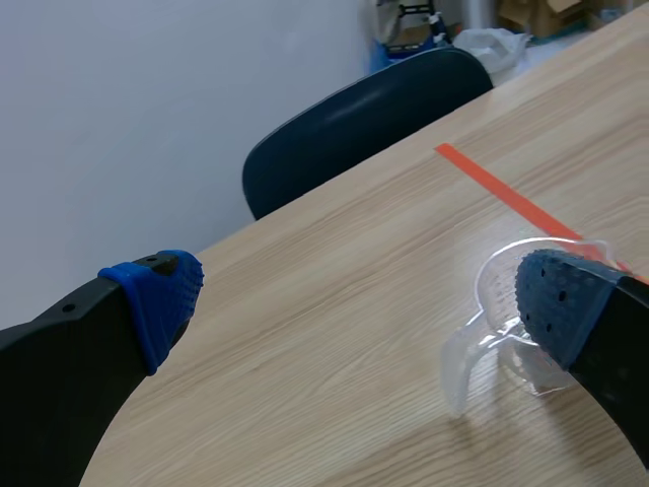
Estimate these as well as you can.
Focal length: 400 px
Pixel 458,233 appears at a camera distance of 45 cm.
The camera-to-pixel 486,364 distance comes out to 34 cm.
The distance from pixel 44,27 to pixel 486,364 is 80 cm.
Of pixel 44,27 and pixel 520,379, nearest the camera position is pixel 520,379.
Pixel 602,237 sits 38 cm from the camera.
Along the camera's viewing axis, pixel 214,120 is 95 cm out.
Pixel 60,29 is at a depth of 65 cm.
